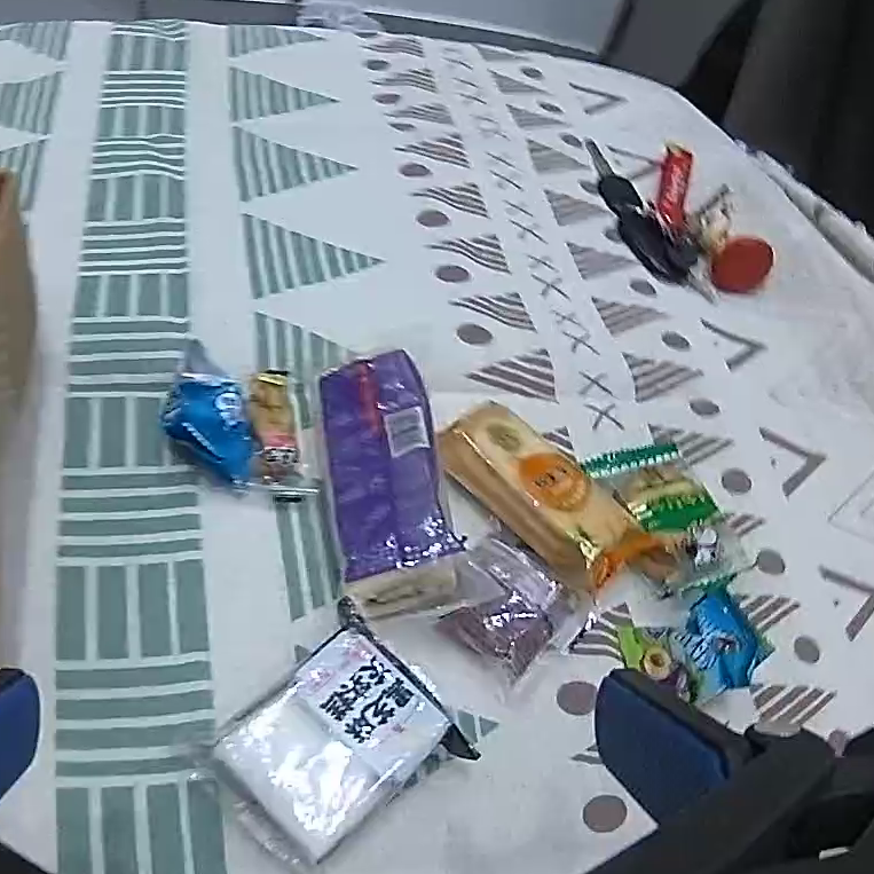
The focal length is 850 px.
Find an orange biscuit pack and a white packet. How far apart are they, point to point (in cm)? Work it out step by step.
Orange biscuit pack: at (542, 490), depth ≈ 34.1 cm
White packet: at (338, 745), depth ≈ 26.4 cm
Offset in the image plane ≈ 11.7 cm
Depth offset = 34.1 − 26.4 = 7.7 cm
Total distance = √(offset in the image plane² + depth offset²) = √(11.7² + 7.7²) = 14.0 cm
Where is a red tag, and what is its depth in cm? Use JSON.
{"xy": [675, 179], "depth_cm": 52.7}
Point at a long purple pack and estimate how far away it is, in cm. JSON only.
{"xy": [383, 487], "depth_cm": 32.6}
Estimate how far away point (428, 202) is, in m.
0.483
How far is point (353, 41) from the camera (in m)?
0.595
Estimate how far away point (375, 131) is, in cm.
52.2
